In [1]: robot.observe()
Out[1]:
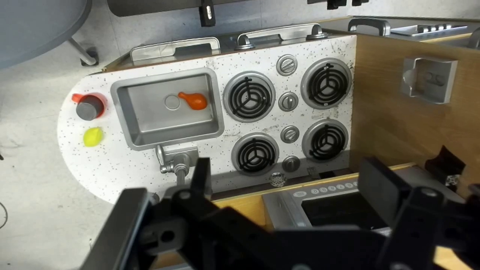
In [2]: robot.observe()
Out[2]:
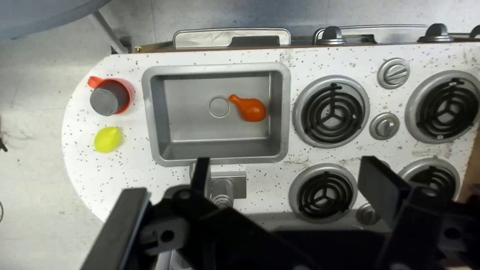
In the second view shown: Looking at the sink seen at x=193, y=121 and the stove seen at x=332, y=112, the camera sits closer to the stove.
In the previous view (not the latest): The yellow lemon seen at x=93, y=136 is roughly 4.9 centimetres across.
